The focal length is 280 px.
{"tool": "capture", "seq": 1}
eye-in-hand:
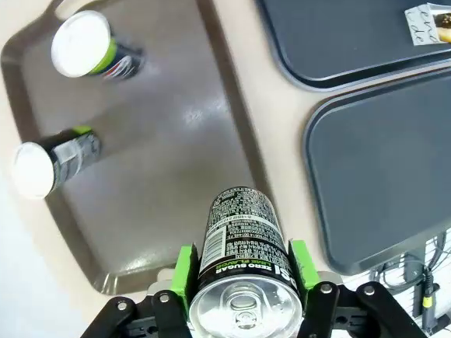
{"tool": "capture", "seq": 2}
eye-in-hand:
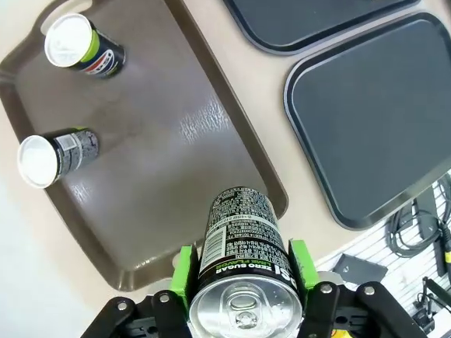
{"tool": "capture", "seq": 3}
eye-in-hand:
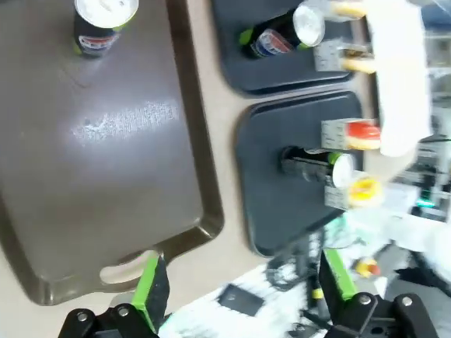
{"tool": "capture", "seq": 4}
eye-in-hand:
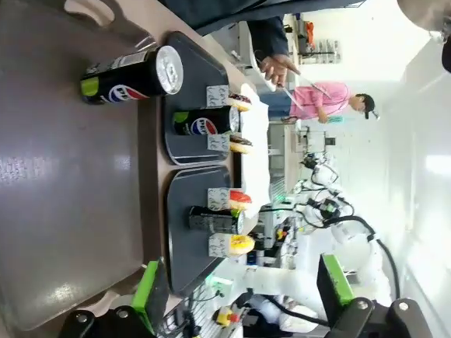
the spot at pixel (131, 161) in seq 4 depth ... 401 millimeters
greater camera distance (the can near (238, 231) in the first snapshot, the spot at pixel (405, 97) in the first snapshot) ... the spot at pixel (405, 97) in the first snapshot
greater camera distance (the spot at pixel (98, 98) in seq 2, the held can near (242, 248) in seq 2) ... the spot at pixel (98, 98) in seq 2
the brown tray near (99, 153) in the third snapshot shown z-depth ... 308 millimeters
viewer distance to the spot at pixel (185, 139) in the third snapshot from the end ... 354 millimeters
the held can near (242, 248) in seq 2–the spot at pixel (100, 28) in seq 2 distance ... 340 millimeters
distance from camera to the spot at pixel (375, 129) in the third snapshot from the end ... 366 millimeters
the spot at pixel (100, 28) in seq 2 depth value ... 315 millimeters
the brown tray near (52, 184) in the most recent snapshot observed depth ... 267 millimeters
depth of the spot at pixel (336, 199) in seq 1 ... 356 millimeters
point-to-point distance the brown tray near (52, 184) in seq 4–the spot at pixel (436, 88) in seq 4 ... 3170 millimeters
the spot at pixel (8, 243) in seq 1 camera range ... 372 millimeters
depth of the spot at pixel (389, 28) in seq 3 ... 557 millimeters
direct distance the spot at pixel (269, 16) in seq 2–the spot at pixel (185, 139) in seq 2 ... 195 millimeters
